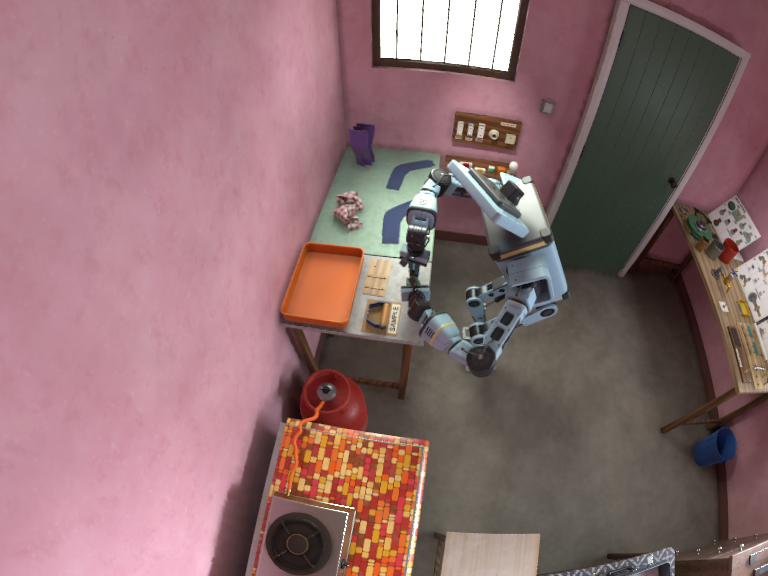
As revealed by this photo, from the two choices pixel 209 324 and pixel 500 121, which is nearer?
pixel 209 324

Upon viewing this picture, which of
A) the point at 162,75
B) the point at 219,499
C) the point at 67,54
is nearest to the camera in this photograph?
the point at 67,54

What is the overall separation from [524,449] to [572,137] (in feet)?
6.22

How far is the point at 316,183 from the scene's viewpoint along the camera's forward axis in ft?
5.82

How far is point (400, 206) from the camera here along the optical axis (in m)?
1.90

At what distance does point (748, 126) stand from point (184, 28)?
298.5cm

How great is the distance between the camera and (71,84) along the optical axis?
364 millimetres

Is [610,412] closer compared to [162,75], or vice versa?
[162,75]

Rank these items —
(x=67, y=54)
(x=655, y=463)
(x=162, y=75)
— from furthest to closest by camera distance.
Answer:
(x=655, y=463), (x=162, y=75), (x=67, y=54)

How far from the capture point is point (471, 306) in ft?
6.58

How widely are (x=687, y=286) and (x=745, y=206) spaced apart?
3.053ft

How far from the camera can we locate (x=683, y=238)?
229.3 centimetres

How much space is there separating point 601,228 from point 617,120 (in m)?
0.88

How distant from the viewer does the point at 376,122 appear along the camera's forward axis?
6.868 ft

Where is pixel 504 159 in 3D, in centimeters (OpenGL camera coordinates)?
(76.6, 81.7, -215.5)

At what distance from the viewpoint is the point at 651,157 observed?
1752 mm

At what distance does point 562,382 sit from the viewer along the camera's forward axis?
214.4cm

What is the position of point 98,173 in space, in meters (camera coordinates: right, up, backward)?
(-0.495, 0.198, -0.481)

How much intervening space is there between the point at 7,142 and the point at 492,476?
2291 mm

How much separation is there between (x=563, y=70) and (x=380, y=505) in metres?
2.23

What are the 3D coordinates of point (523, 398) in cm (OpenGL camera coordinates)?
(86.4, -68.4, -209.5)

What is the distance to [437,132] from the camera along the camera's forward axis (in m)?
2.09
